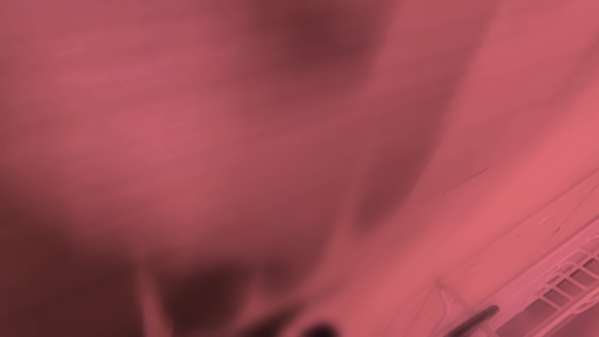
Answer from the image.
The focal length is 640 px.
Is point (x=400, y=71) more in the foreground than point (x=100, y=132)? No.
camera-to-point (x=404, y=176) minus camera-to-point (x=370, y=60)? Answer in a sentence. It's 2.4 in farther away.
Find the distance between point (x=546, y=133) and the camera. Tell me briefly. About 9.2 in.
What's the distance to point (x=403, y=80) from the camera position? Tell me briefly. 5.2 in from the camera.
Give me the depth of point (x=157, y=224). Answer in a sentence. It's about 4.7 in away.
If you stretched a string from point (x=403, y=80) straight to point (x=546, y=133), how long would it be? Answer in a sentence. It's about 4.9 in.
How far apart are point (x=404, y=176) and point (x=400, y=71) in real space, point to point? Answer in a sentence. The distance is about 2.1 in.
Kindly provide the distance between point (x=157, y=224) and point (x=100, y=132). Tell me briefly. Close to 1.3 in.
